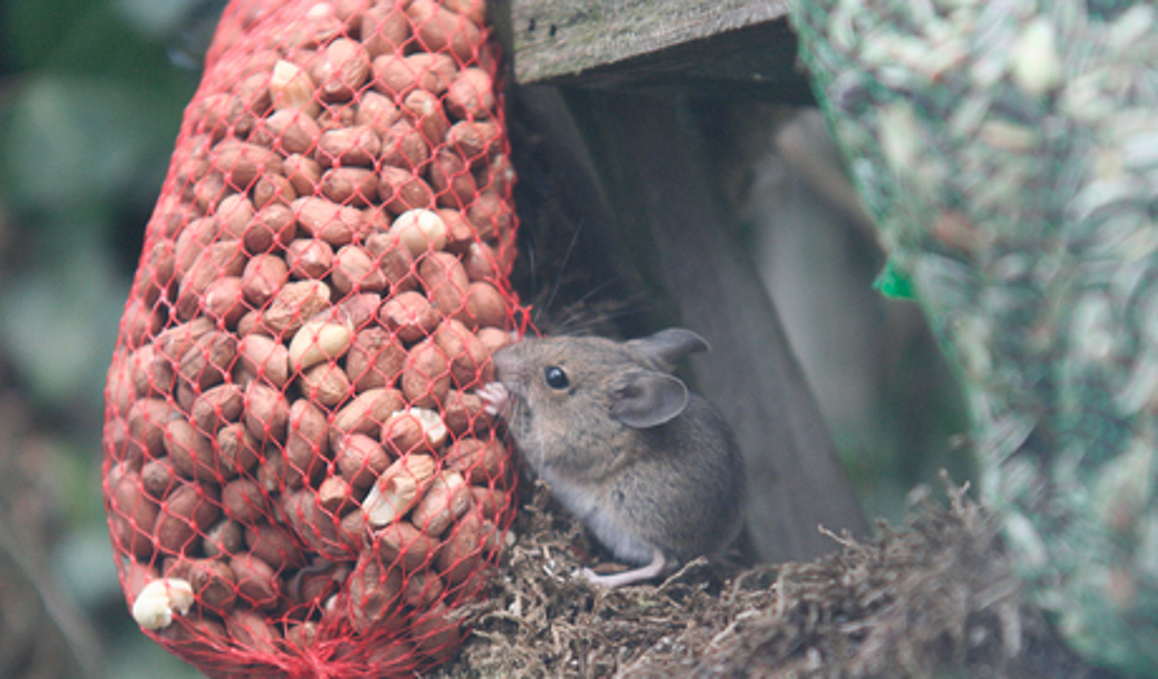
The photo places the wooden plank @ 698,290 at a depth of 11.9 inches.
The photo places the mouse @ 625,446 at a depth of 11.1 inches.
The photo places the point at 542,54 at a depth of 10.6 inches.
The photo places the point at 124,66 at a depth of 14.0 inches.
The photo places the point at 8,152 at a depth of 13.8 inches.
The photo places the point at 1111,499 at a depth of 6.4 inches.
